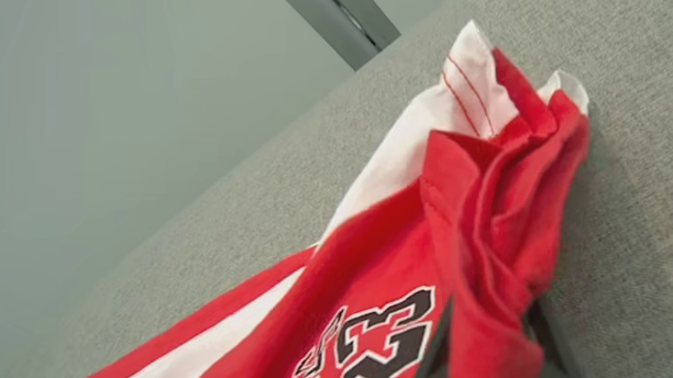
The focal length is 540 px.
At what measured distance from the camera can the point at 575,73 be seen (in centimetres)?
18.8

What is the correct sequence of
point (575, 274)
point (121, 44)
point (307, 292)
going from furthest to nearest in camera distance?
1. point (121, 44)
2. point (307, 292)
3. point (575, 274)

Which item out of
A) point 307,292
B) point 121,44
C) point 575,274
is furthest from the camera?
point 121,44

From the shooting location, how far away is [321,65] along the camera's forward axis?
2.142ft

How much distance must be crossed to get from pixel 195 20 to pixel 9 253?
39.5 cm

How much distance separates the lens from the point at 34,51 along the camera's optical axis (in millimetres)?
633

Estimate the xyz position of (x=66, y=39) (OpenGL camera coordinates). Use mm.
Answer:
(-259, 146, -628)

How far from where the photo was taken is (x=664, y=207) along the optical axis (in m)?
0.130

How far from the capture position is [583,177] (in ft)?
0.510

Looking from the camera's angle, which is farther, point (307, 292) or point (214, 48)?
point (214, 48)

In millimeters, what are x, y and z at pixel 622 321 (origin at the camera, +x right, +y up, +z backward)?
(70, -33, -121)

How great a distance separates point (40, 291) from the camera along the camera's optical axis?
0.817 metres

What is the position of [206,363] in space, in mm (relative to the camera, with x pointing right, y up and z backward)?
(-53, -72, -236)

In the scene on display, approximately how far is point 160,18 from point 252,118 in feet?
0.444

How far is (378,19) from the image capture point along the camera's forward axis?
2.058ft

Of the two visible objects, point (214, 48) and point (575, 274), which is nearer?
point (575, 274)

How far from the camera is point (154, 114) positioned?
678 millimetres

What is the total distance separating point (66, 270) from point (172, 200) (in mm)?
182

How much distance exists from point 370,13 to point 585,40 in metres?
0.453

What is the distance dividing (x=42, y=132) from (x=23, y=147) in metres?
0.031

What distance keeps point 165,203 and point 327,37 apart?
0.965ft

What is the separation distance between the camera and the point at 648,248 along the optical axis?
0.127 metres
